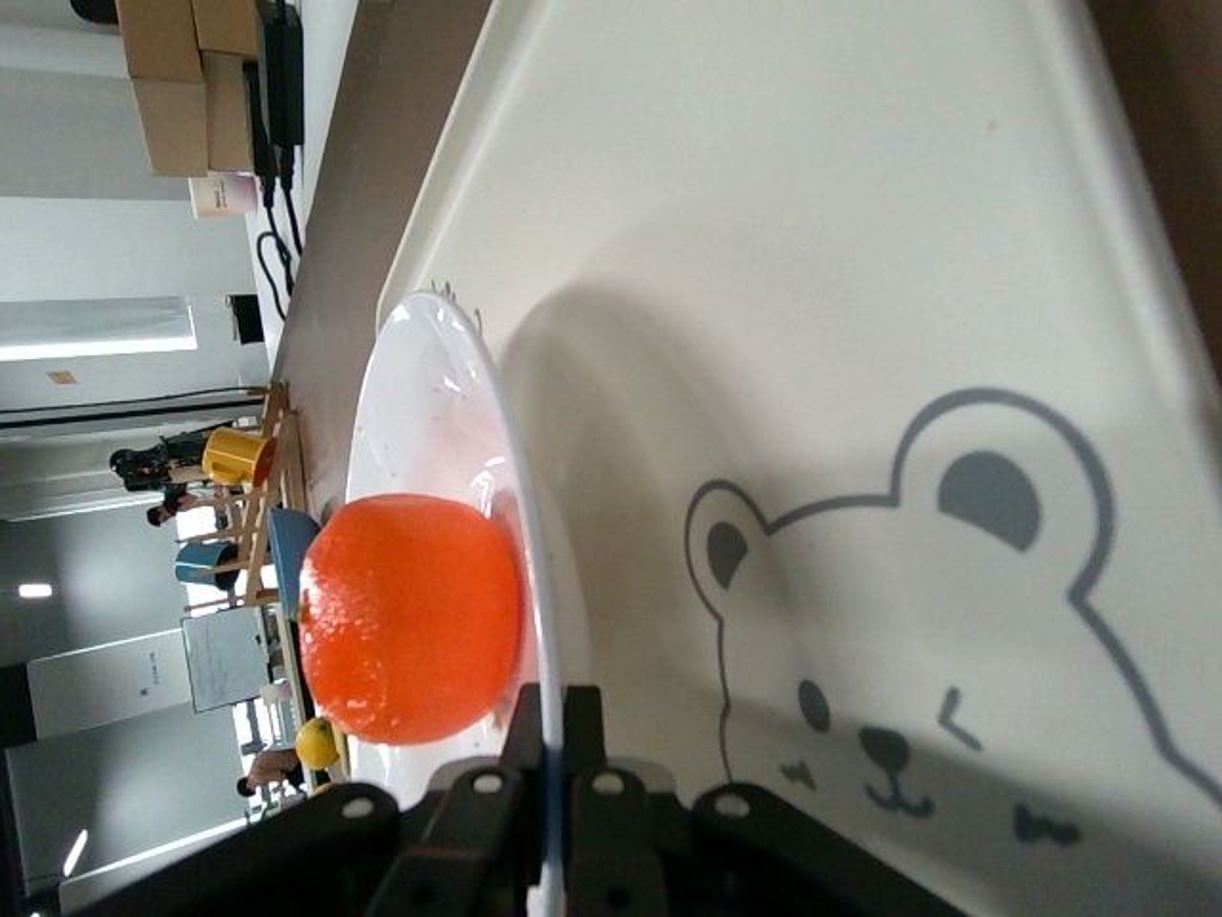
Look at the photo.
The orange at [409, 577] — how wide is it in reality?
2.3 inches
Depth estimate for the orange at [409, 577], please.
7.6 inches
